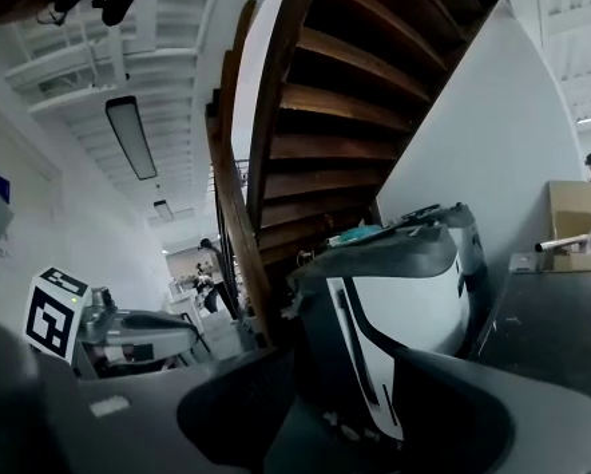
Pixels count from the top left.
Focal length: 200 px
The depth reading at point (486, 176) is 1.012 meters.
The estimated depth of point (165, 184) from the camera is 3.011 meters.
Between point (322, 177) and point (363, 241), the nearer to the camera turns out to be point (363, 241).
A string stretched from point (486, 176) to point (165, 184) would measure 3.925 meters.
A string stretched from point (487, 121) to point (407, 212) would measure 1.004 meters.
